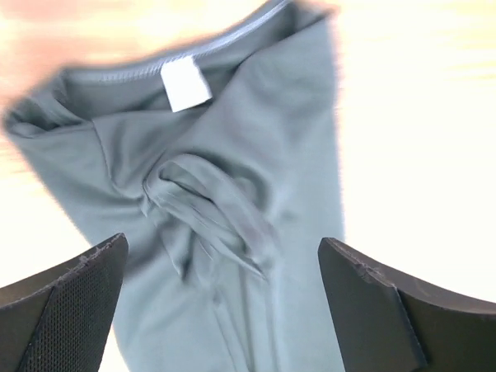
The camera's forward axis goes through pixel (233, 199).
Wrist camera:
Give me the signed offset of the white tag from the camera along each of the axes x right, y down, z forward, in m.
(-0.035, -0.085, 0.248)
